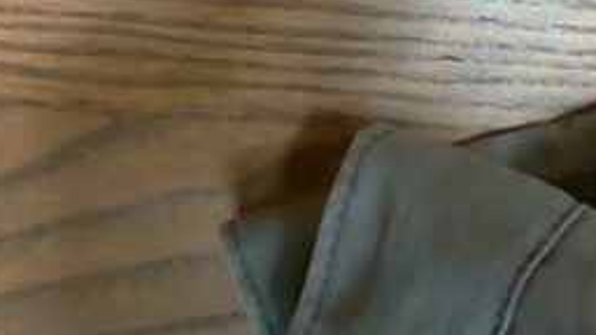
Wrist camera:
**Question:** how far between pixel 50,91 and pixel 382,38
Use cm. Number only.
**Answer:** 6.9

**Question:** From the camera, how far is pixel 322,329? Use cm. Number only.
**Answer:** 14.1

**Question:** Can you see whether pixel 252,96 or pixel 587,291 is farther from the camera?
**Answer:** pixel 252,96

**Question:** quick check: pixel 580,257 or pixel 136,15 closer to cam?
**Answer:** pixel 580,257

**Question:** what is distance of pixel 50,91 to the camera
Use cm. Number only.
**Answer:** 15.9

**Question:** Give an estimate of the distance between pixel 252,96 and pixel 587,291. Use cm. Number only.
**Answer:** 7.5

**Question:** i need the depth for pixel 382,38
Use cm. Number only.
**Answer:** 15.1

